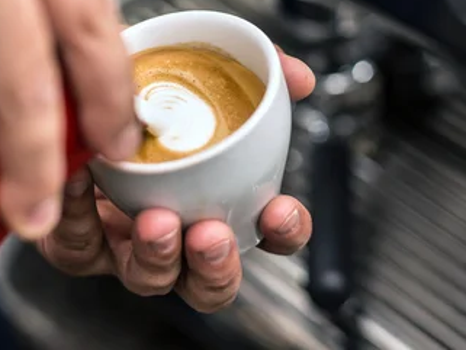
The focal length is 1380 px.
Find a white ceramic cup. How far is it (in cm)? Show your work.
Location: (227, 160)
Opposite edges: (192, 224), (230, 15)
Apparent size = sqrt((230 - 192)^2 + (224 - 15)^2) = 212 px
True size ≈ 8.6 cm
Depth = focal length * true size / apparent size = 1380 * 8.6 / 212 = 56.0 cm
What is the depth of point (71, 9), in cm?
45.6
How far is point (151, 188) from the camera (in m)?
0.55
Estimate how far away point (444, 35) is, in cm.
65.7
